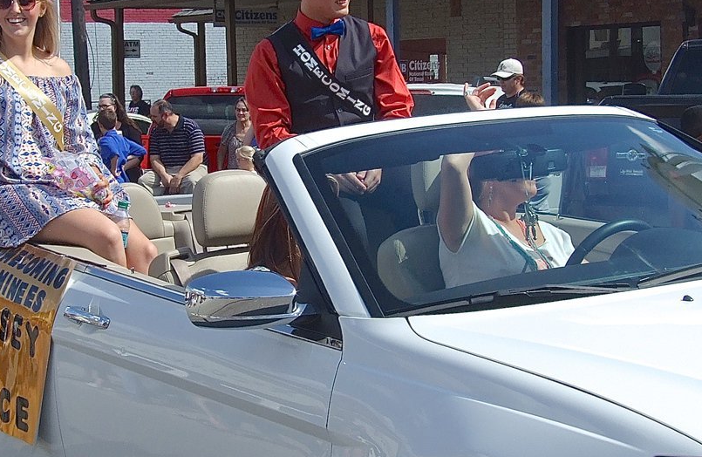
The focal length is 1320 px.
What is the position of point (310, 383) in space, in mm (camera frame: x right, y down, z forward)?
(-101, 380, 3243)

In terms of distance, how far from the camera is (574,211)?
3.90 m

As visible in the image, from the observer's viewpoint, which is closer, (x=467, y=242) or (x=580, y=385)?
(x=580, y=385)

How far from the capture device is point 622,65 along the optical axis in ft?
67.3

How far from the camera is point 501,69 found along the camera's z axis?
12.2 meters

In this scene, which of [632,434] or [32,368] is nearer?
[632,434]

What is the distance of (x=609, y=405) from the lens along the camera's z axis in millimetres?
2662

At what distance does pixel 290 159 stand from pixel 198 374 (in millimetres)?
647

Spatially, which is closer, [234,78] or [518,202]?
[518,202]

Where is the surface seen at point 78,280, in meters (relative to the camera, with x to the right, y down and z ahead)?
(-0.87, 0.17, 4.20)

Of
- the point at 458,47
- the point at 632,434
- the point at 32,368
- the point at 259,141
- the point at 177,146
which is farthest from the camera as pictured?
the point at 458,47

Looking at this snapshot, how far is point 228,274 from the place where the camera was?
11.1ft

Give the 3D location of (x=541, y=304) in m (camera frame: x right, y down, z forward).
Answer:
(0.47, 0.19, 3.25)

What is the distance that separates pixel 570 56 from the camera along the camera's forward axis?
69.8 ft

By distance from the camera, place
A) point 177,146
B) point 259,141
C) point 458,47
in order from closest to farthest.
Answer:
point 259,141 → point 177,146 → point 458,47

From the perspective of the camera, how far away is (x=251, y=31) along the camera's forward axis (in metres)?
28.2

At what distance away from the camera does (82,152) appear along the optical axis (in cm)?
547

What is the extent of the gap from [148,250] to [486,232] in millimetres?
1937

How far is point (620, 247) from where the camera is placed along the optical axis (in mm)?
3663

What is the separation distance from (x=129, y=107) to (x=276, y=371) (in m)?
30.6

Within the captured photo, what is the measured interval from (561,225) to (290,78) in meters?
1.69

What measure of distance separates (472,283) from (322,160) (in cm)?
58

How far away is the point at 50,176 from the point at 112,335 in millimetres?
1478
